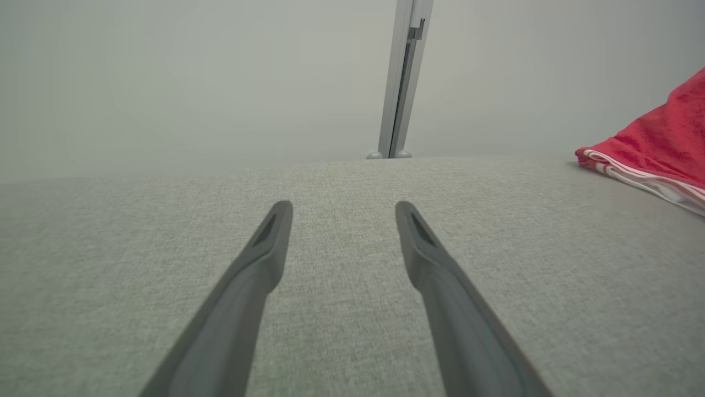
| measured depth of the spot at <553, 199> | 23.4 cm |
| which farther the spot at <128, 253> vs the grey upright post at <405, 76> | the grey upright post at <405, 76> |
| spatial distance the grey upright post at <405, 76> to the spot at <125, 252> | 54.8 cm |
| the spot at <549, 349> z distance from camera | 11.8 cm |
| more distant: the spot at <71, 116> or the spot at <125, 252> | the spot at <71, 116> |
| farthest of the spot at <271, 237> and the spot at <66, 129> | the spot at <66, 129> |
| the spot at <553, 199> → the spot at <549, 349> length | 15.9 cm |
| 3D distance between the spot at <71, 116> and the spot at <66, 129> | 3.1 cm |
